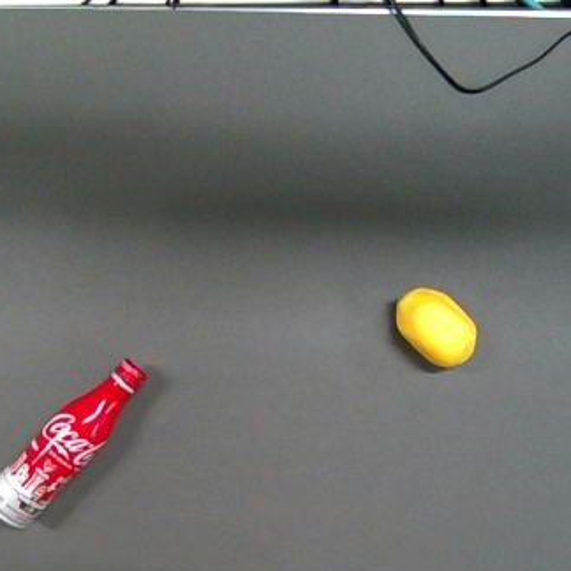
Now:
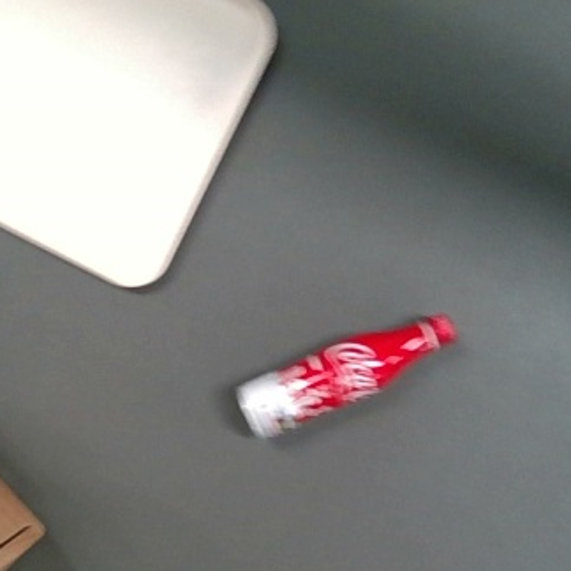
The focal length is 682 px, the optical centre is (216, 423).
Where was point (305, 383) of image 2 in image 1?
[29, 465]
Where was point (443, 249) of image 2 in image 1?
[114, 303]
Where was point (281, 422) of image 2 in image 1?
[24, 507]
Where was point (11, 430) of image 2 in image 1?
out of view
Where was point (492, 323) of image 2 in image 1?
[183, 347]
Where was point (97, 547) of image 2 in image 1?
out of view
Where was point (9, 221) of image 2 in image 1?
out of view
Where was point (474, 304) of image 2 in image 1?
[161, 337]
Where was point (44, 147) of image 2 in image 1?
out of view
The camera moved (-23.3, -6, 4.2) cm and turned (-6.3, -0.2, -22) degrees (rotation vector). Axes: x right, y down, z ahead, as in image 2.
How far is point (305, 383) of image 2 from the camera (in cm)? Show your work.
In image 1: (29, 465)
Lens distortion: small
With the camera's turn undone = (29, 465) rotated by (6.3, 0.2, 22) degrees = (43, 319)
Shift in x = 43 - 305 = -262 px
Pixels from centre = 43 - 216 = -173 px
Depth = (focal length * move right - pixels from centre * move ahead) / shift = (682 * (-23.3) - (-173) * 4.2) / (-262) = (-15890.6 - (-726.6)) / (-262) = -15164 / (-262) = 57.9 cm
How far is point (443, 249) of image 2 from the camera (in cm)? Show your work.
In image 1: (114, 303)
Lens distortion: small
With the camera's turn undone = (114, 303) rotated by (6.3, 0.2, 22) degrees = (182, 195)
Shift in x = 182 - 443 = -261 px
Pixels from centre = 182 - 216 = -34 px
Depth = (focal length * move right - pixels from centre * move ahead) / shift = (682 * (-23.3) - (-34) * 4.2) / (-261) = (-15890.6 - (-142.8)) / (-261) = -15747.8 / (-261) = 60.3 cm
